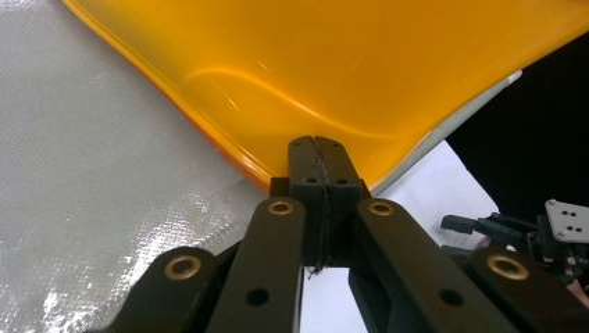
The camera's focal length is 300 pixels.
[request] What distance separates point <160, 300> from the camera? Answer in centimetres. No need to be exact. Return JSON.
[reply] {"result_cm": 5}
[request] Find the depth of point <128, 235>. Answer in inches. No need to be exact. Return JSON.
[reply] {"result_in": 10}
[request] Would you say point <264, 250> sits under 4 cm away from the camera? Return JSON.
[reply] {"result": false}
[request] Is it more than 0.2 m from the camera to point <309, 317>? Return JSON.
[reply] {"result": true}
